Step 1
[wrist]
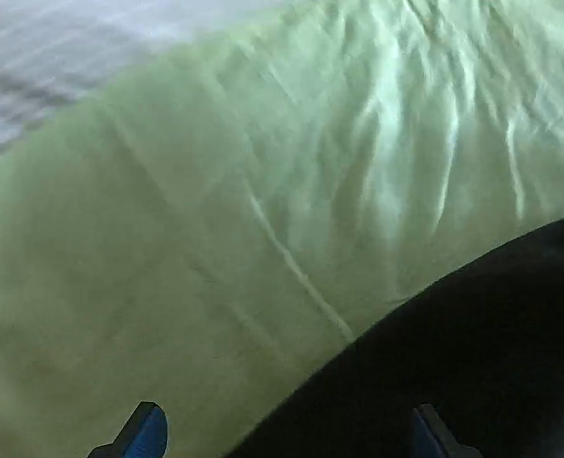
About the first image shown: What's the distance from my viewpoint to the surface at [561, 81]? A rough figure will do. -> The camera is 271 millimetres from the surface at [561, 81].
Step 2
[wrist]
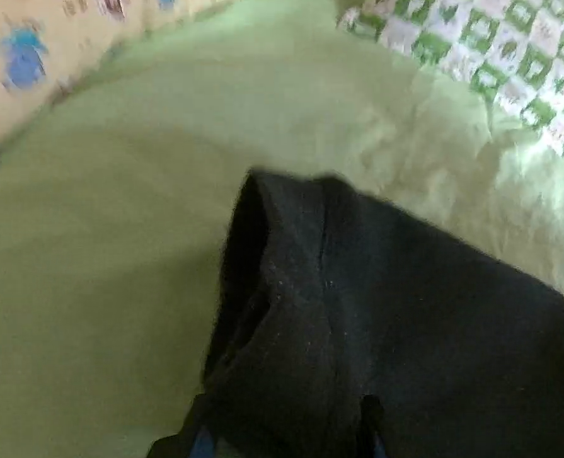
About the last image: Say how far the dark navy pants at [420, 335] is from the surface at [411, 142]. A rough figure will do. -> Around 176 millimetres, point to point.
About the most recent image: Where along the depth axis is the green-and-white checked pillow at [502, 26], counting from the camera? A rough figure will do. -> That's 334 millimetres.
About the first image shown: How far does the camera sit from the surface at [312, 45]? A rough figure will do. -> Maybe 261 millimetres.
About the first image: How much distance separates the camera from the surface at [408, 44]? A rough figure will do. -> The depth is 275 millimetres.
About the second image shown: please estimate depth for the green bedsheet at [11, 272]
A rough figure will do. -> Roughly 143 millimetres from the viewpoint.
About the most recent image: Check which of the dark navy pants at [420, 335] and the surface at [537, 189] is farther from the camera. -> I think the surface at [537, 189].
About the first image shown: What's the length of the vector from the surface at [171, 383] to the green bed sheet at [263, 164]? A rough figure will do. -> ~135 millimetres
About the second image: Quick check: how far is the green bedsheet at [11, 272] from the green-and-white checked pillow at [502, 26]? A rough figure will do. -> Just about 472 millimetres.
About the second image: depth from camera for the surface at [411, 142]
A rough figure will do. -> It's about 288 millimetres away.
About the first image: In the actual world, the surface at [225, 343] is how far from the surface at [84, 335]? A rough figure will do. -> Estimated: 80 millimetres.
